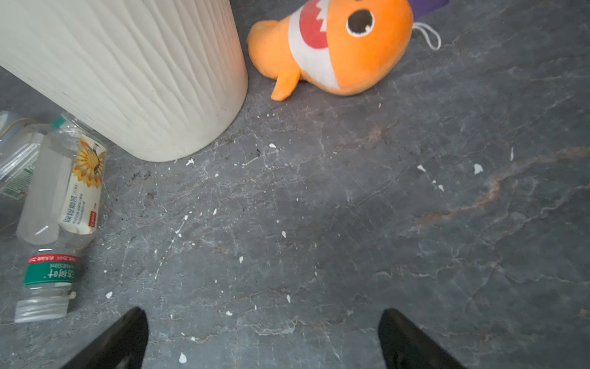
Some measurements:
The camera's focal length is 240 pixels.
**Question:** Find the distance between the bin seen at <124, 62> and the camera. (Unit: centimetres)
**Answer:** ~17.6 cm

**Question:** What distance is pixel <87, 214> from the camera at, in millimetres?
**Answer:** ~254 mm

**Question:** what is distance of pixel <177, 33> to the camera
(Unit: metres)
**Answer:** ~0.191 m

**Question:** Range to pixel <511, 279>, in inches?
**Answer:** ~8.4 in

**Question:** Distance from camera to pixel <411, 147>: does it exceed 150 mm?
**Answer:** yep

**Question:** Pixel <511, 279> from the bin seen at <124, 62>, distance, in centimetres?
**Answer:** ~35.0 cm

